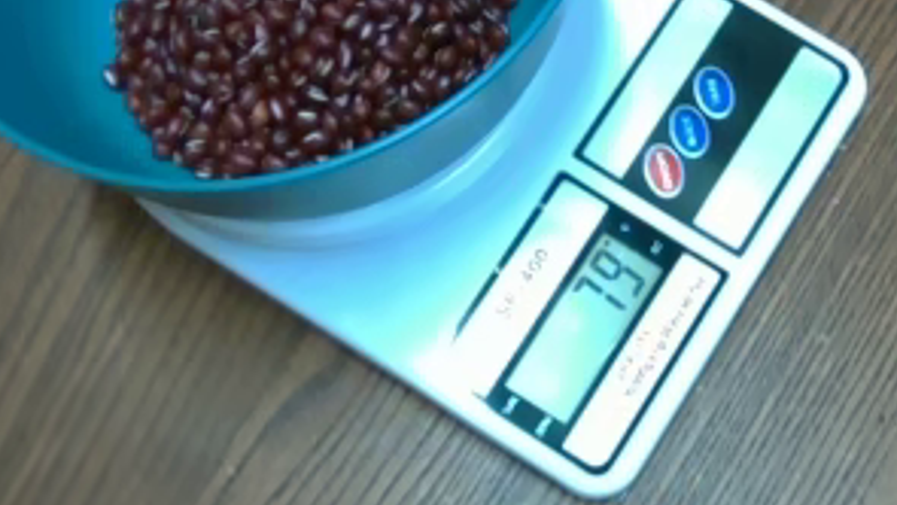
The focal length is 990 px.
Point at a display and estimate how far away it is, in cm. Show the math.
Position in the image: (609, 290)
Endpoints: (535, 403), (634, 250)
Size in pixels = √((634 − 535)² + (403 − 250)²) = 182 px
True size ≈ 5.1 cm
Depth = focal length × true size / size in pixels = 990 × 5.1 / 182 = 27.7 cm
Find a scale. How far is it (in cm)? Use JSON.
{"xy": [533, 284], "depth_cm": 27.6}
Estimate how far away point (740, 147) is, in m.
0.285
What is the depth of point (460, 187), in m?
0.277
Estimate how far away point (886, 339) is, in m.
0.284
